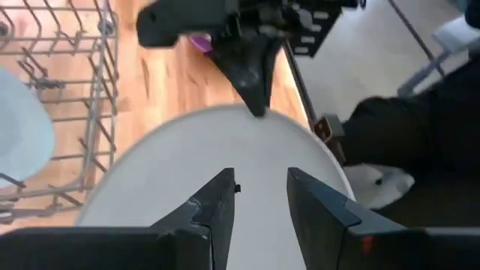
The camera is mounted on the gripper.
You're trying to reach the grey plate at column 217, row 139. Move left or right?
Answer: left
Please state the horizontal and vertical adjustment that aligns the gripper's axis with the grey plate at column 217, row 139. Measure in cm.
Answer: left: 3, then down: 3
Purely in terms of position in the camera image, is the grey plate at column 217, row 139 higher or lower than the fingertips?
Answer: higher
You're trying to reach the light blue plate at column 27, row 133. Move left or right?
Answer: left
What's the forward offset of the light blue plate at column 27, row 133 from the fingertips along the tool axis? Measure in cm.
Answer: 11
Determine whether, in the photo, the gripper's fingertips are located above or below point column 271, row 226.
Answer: above
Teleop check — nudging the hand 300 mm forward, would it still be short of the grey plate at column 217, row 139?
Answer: no
